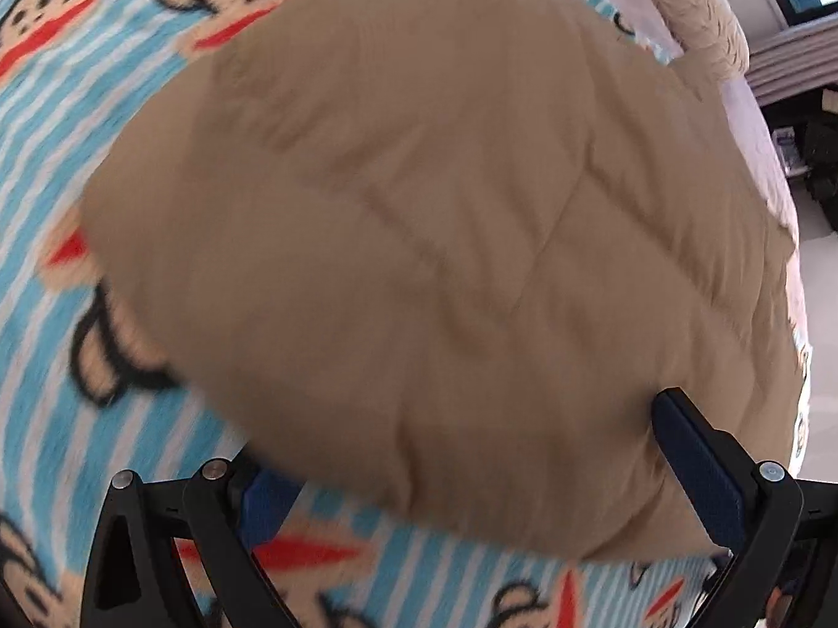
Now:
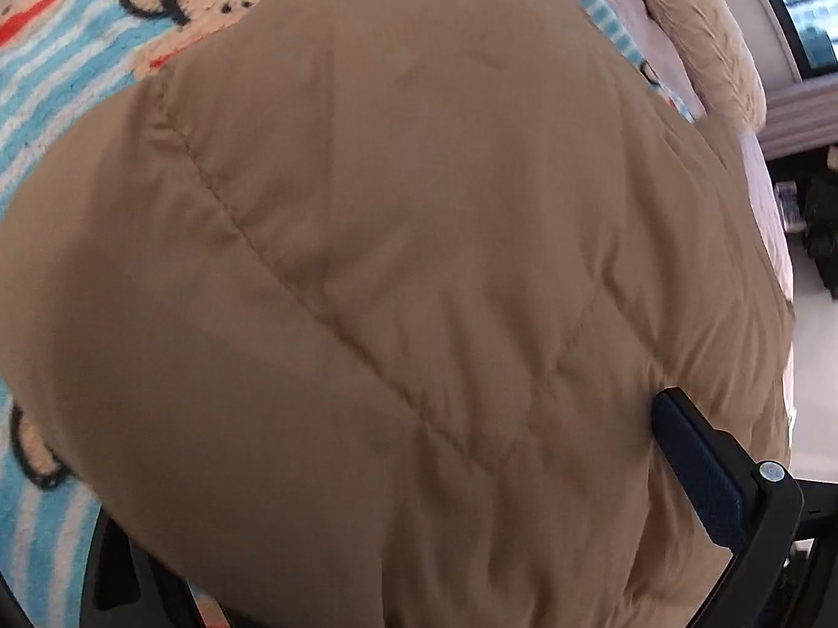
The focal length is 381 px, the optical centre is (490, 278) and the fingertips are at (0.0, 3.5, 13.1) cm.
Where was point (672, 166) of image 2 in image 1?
[640, 89]
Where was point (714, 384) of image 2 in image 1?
[710, 263]
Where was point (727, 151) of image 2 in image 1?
[704, 87]
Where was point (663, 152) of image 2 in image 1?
[630, 79]
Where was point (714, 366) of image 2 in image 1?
[708, 247]
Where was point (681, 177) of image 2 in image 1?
[650, 96]
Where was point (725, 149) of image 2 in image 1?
[702, 86]
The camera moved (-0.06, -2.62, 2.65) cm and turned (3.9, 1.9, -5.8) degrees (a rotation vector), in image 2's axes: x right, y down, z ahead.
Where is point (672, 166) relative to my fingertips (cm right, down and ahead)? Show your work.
In image 1: (640, 89)
Lens distortion: too large to triangulate
Estimated depth ≈ 11.3 cm
Right of the camera ≈ 6.1 cm
Down from the camera ≈ -3.7 cm
Offset = (right, down, depth) − fingertips = (6.1, -3.7, 11.3) − (0.0, 3.5, 13.1) = (6.1, -7.2, -1.8) cm
If I closed now, would that point be between the fingertips? no
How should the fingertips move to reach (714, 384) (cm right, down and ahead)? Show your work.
In image 1: (710, 263)
Lens distortion: too large to triangulate
Estimated depth ≈ 11.6 cm
Right of the camera ≈ 8.0 cm
Down from the camera ≈ 3.8 cm
Offset = (right, down, depth) − fingertips = (8.0, 3.8, 11.6) − (0.0, 3.5, 13.1) = (8.0, 0.3, -1.5) cm
If I closed now, would that point be between the fingertips? no
